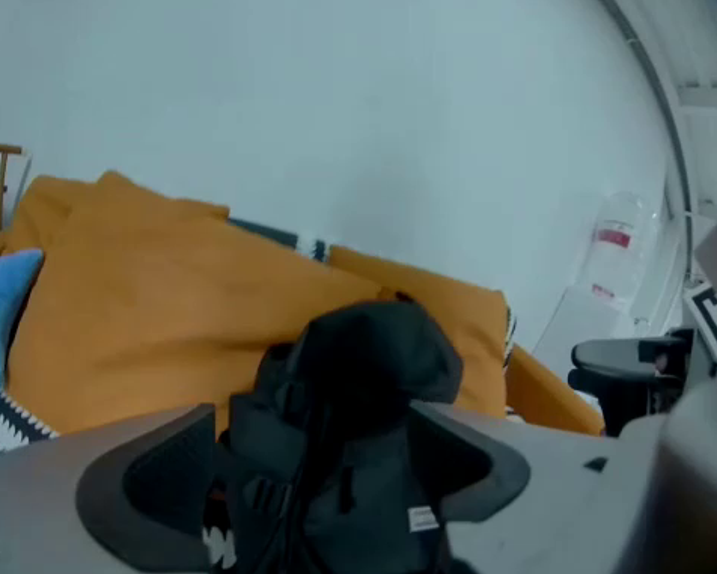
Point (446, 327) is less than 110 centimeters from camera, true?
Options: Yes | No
Yes
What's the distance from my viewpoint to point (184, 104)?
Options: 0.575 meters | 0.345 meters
0.345 meters
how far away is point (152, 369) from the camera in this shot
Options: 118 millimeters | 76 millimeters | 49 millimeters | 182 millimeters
182 millimeters
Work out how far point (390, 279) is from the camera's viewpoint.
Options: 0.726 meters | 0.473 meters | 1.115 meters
0.473 meters
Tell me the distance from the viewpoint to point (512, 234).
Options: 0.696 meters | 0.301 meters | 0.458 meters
0.696 meters
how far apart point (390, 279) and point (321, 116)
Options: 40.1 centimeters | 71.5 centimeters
40.1 centimeters
